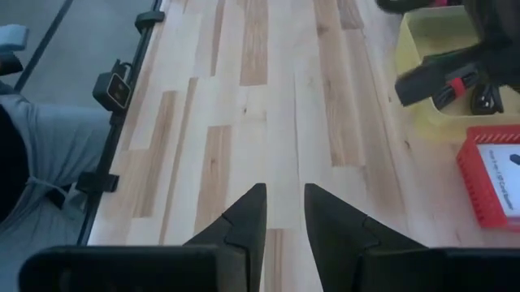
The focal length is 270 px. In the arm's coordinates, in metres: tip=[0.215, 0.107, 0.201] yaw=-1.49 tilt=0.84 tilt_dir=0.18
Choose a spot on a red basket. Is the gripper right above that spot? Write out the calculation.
Red basket: pixel (500, 134)
Going straight down, the gripper lands at: (290, 251)
Offset right in the image: about 0.239 m
Offset up in the image: about 0.115 m
Image right, in the arm's axes = (cos(yaw), sin(yaw)) = (cos(-1.49), sin(-1.49)) = (0.081, -0.997)
Image up, in the arm's axes = (-sin(yaw), cos(yaw)) = (0.997, 0.081)
Move = offset right * image right + offset up * image up = 0.239 * (0.081, -0.997) + 0.115 * (0.997, 0.081) = (0.134, -0.229) m
New position = tip + move = (0.215, 0.107) + (0.134, -0.229) = (0.349, -0.122) m
Distance to move = sqrt(0.134^2 + (-0.229)^2) = 0.265 m
Lined up (within 0.02 m)? 0.265 >= 0.02, so no
